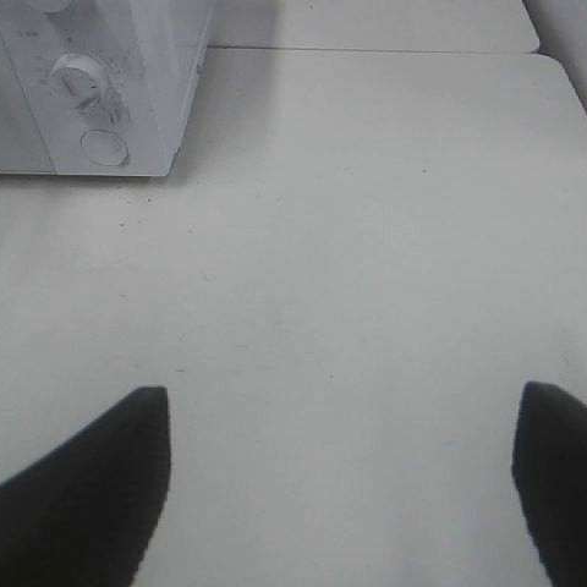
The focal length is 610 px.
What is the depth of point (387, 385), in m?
0.400
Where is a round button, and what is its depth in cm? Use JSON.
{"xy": [103, 146], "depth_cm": 48.8}
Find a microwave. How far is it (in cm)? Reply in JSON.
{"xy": [70, 86], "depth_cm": 43.1}
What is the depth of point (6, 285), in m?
0.450
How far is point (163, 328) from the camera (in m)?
0.428
